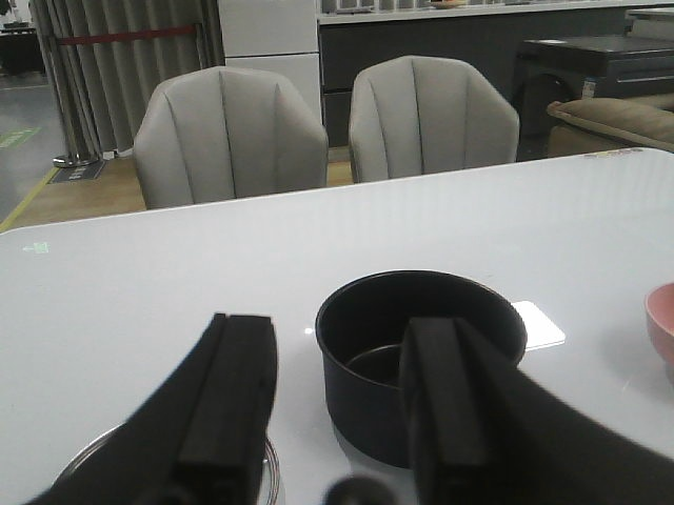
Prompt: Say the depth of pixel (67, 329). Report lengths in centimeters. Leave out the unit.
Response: 59.1

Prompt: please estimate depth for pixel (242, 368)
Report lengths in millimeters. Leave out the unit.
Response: 92

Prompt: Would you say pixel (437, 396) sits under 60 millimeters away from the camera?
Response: no

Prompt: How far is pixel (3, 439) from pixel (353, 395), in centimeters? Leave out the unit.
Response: 31.0

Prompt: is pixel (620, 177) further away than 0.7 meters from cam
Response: yes

